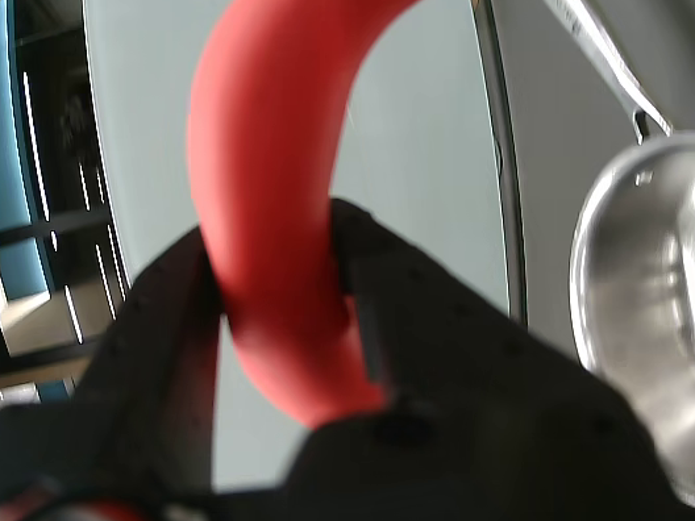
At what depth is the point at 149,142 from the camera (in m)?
0.494

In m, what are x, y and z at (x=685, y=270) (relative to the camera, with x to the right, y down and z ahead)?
(0.240, 0.006, 0.344)

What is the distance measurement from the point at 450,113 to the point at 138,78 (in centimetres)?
30.1

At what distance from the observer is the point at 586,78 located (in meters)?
0.406

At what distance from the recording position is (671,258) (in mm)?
349

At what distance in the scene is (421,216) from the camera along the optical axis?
546mm

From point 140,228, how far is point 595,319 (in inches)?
15.62

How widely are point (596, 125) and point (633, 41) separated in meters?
0.083

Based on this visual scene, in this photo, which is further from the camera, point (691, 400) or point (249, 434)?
point (249, 434)

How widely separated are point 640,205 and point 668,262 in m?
0.058

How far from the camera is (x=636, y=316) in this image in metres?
0.354

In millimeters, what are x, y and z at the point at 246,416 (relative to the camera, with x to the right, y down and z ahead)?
(-101, 157, 552)

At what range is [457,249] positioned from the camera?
1.825 ft

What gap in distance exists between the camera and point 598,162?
1.365ft

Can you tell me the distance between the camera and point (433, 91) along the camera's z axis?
0.526 meters

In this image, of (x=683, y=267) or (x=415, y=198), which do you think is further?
(x=415, y=198)

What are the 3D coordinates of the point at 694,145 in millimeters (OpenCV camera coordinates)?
(191, -64, 258)

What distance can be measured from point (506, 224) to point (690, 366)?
0.260 metres

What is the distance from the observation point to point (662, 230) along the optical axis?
34.3cm

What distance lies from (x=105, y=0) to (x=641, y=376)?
1.849 feet

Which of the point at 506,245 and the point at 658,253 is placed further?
the point at 506,245
